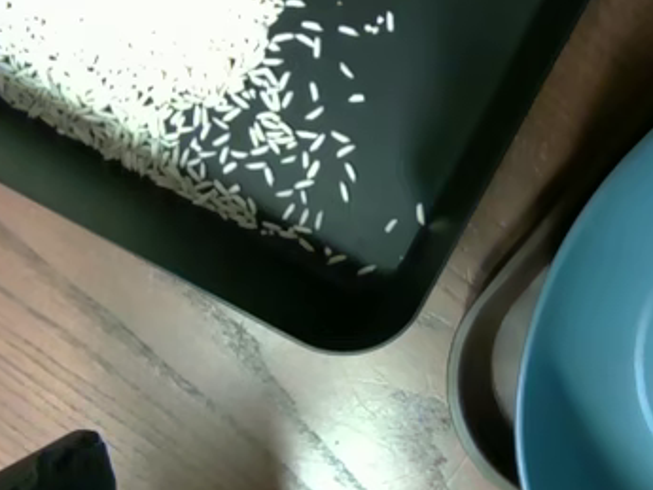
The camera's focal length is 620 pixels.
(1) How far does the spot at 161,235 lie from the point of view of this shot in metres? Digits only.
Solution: 0.204
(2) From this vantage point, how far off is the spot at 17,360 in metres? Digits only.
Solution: 0.248
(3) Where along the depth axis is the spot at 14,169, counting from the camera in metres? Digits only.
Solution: 0.208
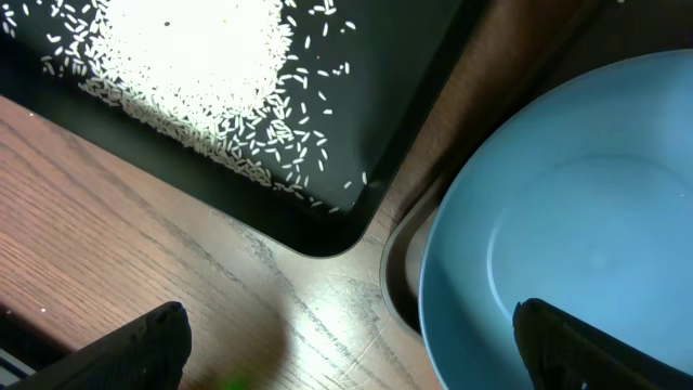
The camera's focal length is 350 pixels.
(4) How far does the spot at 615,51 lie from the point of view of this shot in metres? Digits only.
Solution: 0.173
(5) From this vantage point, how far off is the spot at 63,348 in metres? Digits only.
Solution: 0.255
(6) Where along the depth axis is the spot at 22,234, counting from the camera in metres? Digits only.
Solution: 0.240
